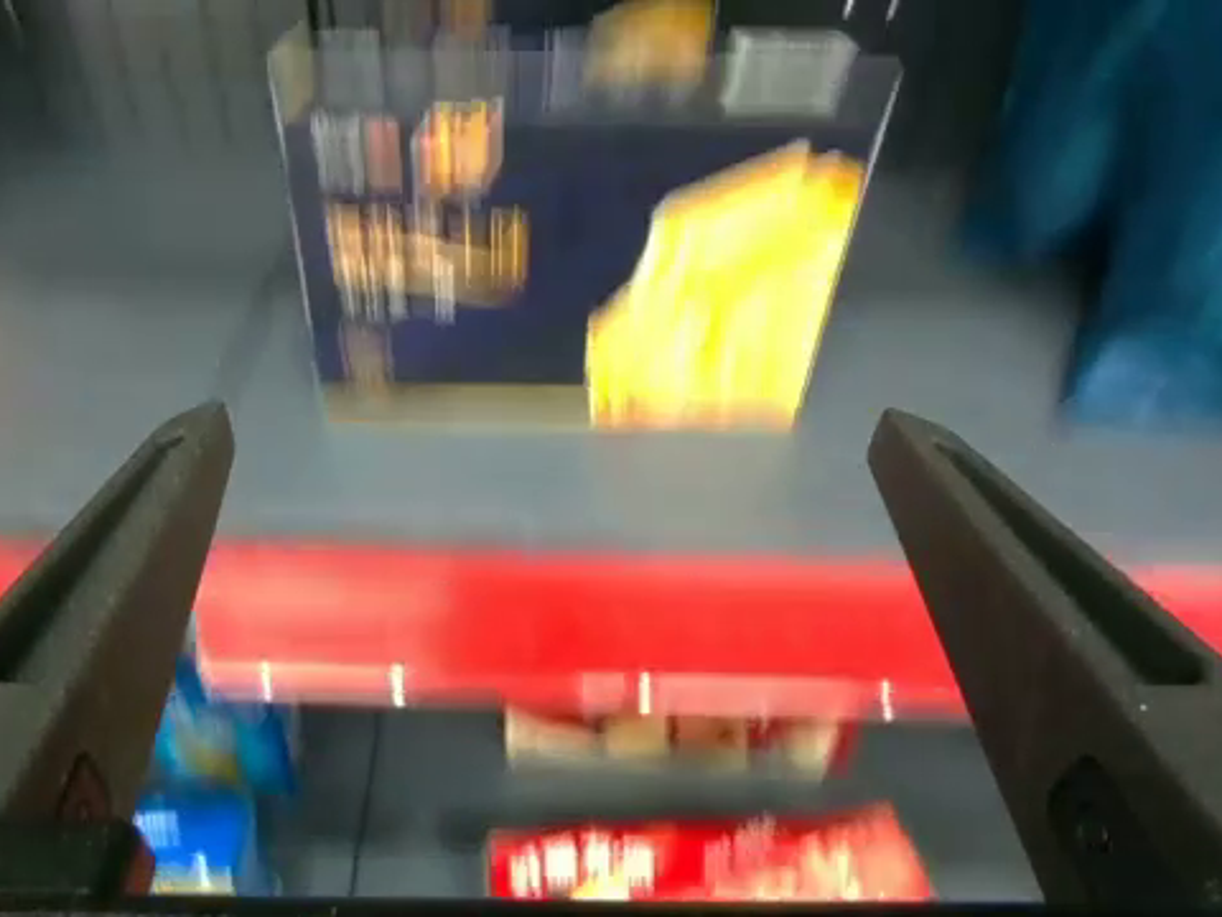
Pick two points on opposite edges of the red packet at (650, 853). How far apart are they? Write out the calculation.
Actual size ~ 23.5 cm
Endpoints: (490, 853), (915, 853)
Apparent size = 915 - 490 = 425 px
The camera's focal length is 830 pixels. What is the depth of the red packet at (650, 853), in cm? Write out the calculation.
Depth = focal length * actual size / apparent size = 830 * 23.5 / 425 = 45.9 cm
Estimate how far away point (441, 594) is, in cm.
22.8
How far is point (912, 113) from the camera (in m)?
0.429
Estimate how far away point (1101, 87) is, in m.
0.316
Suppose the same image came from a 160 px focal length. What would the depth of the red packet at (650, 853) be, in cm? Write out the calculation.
Depth = focal length * actual size / apparent size = 160 * 23.5 / 425 = 8.8 cm
